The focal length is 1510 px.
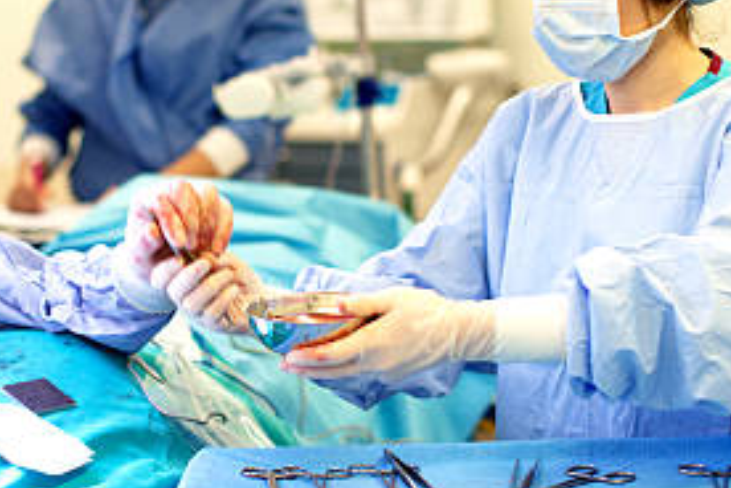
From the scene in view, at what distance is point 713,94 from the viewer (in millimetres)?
1801

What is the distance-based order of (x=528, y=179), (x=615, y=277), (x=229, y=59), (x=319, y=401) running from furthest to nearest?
(x=229, y=59)
(x=319, y=401)
(x=528, y=179)
(x=615, y=277)

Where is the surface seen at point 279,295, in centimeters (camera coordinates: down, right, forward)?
(6, -10, 174)

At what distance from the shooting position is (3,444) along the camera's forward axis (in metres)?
1.69

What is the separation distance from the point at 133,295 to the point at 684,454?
74 centimetres

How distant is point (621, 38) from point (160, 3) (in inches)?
76.9

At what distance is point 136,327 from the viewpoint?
80.3 inches

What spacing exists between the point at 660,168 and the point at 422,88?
8.43 ft

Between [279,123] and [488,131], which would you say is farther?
[279,123]

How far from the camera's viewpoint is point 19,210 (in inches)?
135

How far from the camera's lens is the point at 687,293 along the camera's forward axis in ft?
5.18

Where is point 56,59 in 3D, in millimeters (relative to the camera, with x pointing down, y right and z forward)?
(-445, -746, 3589)

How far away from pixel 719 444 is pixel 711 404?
3.4 inches

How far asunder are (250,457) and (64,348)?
1.41 ft

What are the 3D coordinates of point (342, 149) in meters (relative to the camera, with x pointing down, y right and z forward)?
(-0.27, -0.06, 4.29)

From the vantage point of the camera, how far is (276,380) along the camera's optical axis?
7.92 ft

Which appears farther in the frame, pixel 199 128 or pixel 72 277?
pixel 199 128

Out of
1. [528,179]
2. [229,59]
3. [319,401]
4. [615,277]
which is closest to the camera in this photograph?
[615,277]

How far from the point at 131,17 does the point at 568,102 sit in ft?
5.93

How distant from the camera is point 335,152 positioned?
427 cm

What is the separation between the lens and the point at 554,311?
1.67 metres

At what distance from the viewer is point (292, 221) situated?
3.03 metres
